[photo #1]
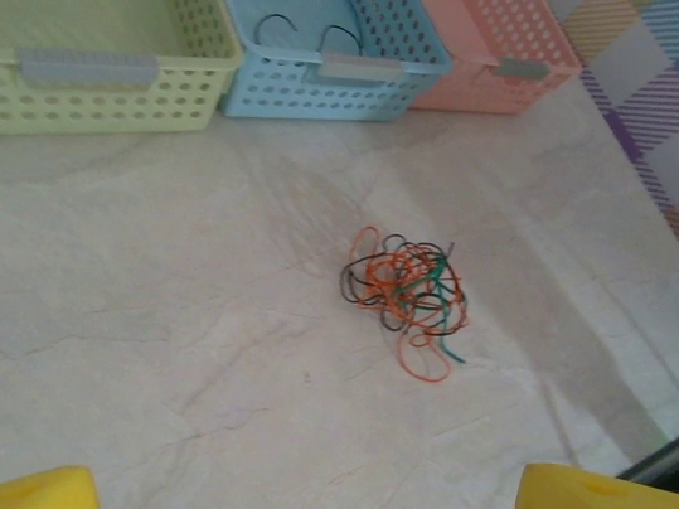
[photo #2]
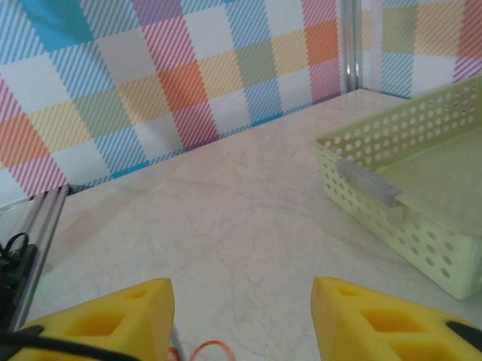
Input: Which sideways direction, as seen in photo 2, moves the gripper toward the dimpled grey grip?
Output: Right.
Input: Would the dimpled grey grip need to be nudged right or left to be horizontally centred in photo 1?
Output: Right.
